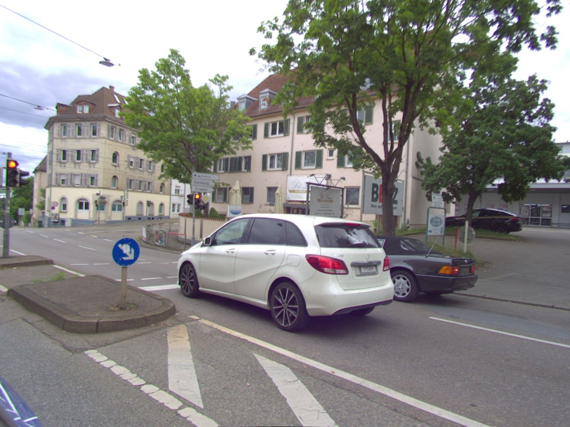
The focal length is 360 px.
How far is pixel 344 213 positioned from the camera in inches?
675

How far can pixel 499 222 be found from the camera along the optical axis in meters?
22.2

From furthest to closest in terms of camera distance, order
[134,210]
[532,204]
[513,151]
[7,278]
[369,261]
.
1. [134,210]
2. [532,204]
3. [513,151]
4. [7,278]
5. [369,261]

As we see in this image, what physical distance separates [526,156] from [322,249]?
2014 centimetres

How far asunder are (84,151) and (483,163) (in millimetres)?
44842

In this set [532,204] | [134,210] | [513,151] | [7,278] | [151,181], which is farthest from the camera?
[151,181]

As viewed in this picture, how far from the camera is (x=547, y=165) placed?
766 inches

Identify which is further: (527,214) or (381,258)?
(527,214)

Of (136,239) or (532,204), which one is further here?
(532,204)

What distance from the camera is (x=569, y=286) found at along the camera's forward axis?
30.1 feet

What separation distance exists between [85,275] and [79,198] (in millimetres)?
40805

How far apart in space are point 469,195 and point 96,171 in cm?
4205

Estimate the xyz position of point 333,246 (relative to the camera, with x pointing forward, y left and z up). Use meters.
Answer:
(4.55, -0.61, -0.40)

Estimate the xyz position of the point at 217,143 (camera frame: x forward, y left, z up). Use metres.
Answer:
(24.65, 4.71, 4.75)

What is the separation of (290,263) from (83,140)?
4893 centimetres

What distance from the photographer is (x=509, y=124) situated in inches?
776

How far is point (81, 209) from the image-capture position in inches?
1786

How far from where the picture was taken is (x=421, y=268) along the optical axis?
22.9 feet

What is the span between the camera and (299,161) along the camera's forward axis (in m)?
29.5

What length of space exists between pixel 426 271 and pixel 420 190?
61.6 ft

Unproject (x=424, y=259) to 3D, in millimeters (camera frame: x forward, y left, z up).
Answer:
(7163, -2797, -905)

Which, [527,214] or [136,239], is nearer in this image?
[136,239]

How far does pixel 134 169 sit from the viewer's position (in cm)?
5015
